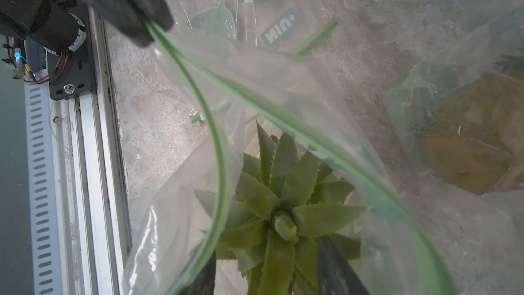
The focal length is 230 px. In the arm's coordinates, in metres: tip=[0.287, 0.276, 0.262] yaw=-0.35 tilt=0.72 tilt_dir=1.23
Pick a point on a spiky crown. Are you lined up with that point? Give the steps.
Spiky crown: pixel (281, 211)
Going straight down, the gripper lands at: (267, 238)
Error right in the picture: about 0.008 m
Error up in the picture: about 0.011 m
Picture right, in the arm's axes = (cos(yaw), sin(yaw)) = (cos(-0.35), sin(-0.35)) = (0.939, -0.343)
Picture up, in the arm's axes = (-sin(yaw), cos(yaw)) = (0.343, 0.939)
Move = error right * picture right + error up * picture up = 0.008 * (0.939, -0.343) + 0.011 * (0.343, 0.939) = (0.011, 0.008) m
Target = tip + move = (0.287, 0.276) + (0.011, 0.008) = (0.298, 0.284) m
Distance to move = sqrt(0.011^2 + 0.008^2) = 0.014 m
Lined up (within 0.02 m)? 0.014 < 0.02, so yes
